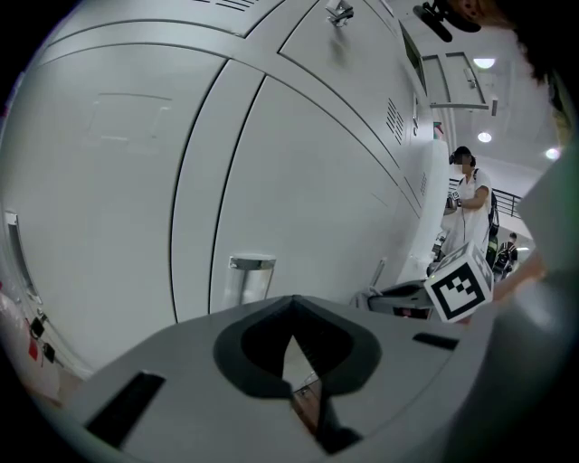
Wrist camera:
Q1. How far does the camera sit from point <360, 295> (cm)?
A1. Roughly 22.9 cm.

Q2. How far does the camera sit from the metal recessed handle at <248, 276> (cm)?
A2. Roughly 11.1 cm.

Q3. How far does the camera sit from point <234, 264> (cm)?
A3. Roughly 10.2 cm.

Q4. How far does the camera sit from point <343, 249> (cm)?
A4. Roughly 16.9 cm.

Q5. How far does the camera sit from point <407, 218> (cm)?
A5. Roughly 28.9 cm.

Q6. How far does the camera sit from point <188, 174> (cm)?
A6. Roughly 7.0 cm.

